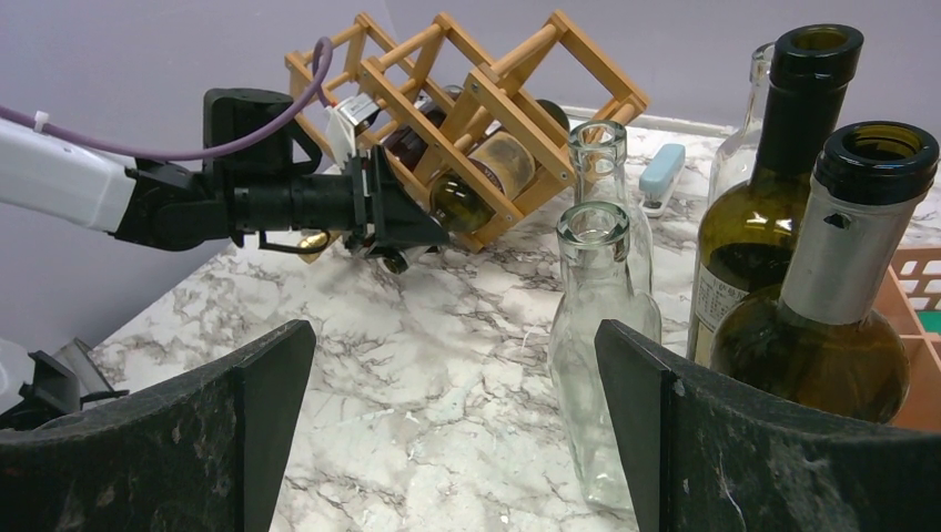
1. How far should I advance the hand so its fingertips are level with the wine rack at (495, 99)? A rough figure will do.
28 cm
2. left or right of the jaws: the wine bottle at (805, 343)
right
3. Relative to where the hand is now, is the wine rack at (495, 99) left or right?
right
